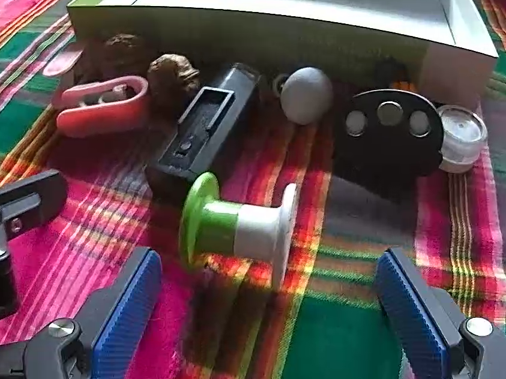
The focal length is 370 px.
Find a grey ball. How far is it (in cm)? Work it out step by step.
Position in the image: (306, 93)
Edge pixels: (296, 69), (313, 123)
Apparent span = sqrt((313 - 296)^2 + (123 - 69)^2) = 57 px
Physical span: about 2.4 cm
Depth = focal length * physical span / apparent span = 370 * 2.4 / 57 = 15.6 cm
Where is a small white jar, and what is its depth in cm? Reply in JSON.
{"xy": [462, 131], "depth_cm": 14.0}
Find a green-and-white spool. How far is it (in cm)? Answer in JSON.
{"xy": [239, 227], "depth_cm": 10.4}
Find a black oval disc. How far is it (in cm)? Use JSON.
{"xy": [392, 131], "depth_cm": 13.8}
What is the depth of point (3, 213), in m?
0.101
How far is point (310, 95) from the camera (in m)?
0.154
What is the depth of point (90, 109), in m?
0.153
